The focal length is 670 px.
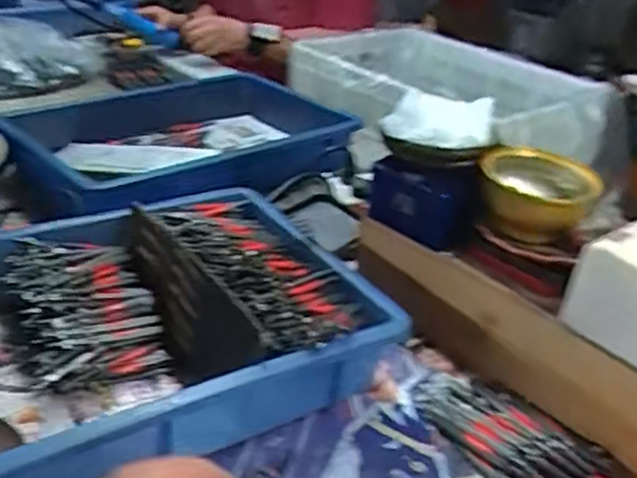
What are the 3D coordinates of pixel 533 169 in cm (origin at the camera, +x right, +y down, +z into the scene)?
(20.8, -6.7, 64.4)

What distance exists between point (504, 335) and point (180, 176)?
414 millimetres

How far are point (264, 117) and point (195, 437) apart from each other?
0.804 m

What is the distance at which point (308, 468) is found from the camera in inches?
19.95

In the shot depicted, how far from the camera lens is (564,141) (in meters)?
1.053

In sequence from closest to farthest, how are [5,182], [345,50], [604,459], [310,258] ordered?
[604,459] → [310,258] → [5,182] → [345,50]

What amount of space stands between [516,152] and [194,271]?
320 mm

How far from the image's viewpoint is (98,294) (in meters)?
0.591

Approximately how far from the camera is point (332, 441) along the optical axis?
0.536 meters

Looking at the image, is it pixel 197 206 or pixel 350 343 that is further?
pixel 197 206

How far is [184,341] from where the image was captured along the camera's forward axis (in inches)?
22.62

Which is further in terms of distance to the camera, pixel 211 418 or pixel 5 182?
pixel 5 182

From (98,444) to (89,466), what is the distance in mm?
17

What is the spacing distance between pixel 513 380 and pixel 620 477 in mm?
120

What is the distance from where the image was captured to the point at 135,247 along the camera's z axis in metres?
0.653

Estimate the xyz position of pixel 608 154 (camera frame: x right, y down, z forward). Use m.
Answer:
(0.518, -0.151, 1.190)

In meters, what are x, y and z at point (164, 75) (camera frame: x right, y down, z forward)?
(-0.331, -0.351, 1.427)

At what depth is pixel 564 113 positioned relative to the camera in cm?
109.5

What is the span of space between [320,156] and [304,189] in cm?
5.1

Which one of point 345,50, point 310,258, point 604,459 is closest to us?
point 604,459

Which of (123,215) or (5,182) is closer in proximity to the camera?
(123,215)

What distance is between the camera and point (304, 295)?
57.8 cm

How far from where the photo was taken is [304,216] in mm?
843
